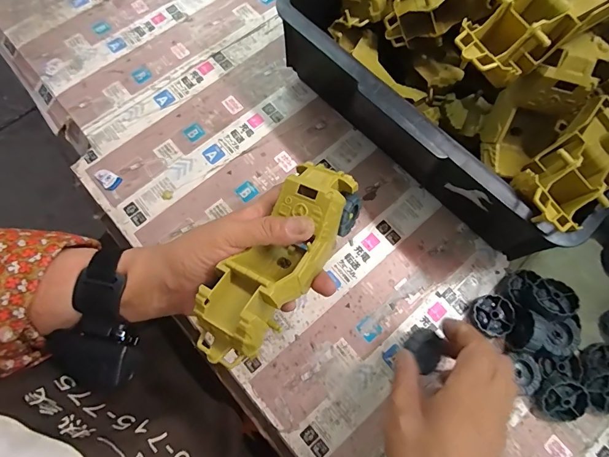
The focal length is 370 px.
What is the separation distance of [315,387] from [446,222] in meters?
0.217

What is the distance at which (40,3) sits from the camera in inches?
19.08

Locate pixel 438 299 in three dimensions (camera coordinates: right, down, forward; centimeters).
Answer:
(13.5, 7.2, 37.2)

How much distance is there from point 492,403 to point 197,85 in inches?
17.04

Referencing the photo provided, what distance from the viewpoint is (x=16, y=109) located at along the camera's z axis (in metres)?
1.298

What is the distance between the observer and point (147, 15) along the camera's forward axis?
0.474 m

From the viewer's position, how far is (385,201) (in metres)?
0.401

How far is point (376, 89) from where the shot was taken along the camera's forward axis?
0.323 m

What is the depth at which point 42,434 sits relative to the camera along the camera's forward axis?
0.235 metres

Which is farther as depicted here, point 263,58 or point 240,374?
point 263,58

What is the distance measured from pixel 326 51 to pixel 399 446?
0.322 meters

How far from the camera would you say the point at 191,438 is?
31.7cm

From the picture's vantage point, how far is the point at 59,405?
270 millimetres

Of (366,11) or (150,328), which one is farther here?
(150,328)

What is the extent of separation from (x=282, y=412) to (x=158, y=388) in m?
0.121

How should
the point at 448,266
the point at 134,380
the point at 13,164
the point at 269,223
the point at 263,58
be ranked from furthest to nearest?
the point at 13,164, the point at 263,58, the point at 448,266, the point at 134,380, the point at 269,223

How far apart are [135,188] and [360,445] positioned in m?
0.344

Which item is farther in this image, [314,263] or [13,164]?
[13,164]

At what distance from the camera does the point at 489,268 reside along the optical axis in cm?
38.2

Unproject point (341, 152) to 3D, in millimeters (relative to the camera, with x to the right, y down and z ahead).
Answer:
(42, -87, 418)

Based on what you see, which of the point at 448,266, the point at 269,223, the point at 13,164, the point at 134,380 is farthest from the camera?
the point at 13,164

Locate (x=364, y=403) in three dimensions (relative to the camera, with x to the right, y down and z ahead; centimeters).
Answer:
(5.6, 16.2, 34.0)

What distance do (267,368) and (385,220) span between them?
0.193 metres
